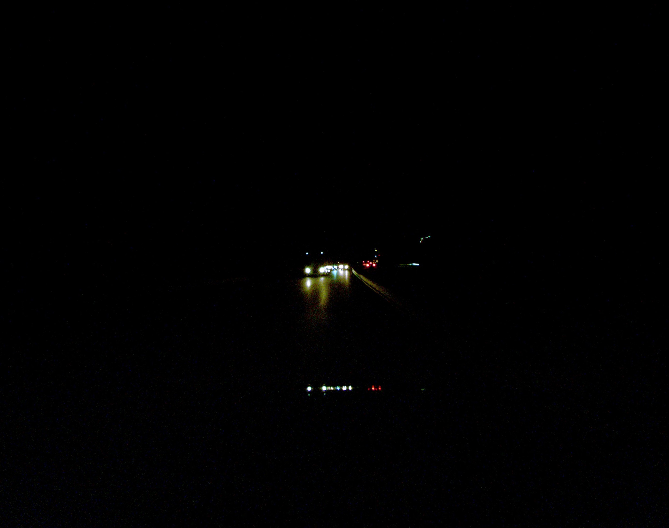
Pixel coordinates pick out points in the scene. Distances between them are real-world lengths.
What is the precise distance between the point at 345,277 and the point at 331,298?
16.9 m

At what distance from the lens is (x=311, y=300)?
10827 mm

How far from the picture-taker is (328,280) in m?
22.5

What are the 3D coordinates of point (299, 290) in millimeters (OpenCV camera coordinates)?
(-2415, 1549, 15477)

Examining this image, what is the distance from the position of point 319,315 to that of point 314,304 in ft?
6.71

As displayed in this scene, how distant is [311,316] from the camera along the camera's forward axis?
24.7ft

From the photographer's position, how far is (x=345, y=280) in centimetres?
2272

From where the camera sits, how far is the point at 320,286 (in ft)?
55.5

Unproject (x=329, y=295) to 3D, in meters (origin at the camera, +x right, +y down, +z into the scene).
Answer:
(-0.34, 1.51, 12.38)

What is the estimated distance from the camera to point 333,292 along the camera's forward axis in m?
13.3

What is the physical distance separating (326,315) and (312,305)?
1.99 m

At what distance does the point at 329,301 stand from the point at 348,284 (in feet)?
28.2

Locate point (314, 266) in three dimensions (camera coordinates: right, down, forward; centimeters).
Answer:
(-280, -1, 3097)

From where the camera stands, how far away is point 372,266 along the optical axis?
5179 centimetres

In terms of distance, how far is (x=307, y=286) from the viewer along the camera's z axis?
18009 mm

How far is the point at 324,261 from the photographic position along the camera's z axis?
31.3 meters
